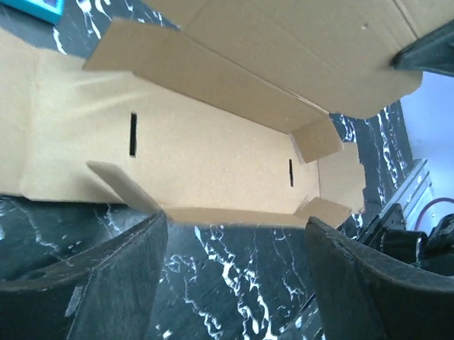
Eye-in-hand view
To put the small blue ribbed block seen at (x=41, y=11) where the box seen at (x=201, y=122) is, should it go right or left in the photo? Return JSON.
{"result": "right"}

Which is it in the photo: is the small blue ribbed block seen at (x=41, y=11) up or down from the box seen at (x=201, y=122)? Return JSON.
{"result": "up"}

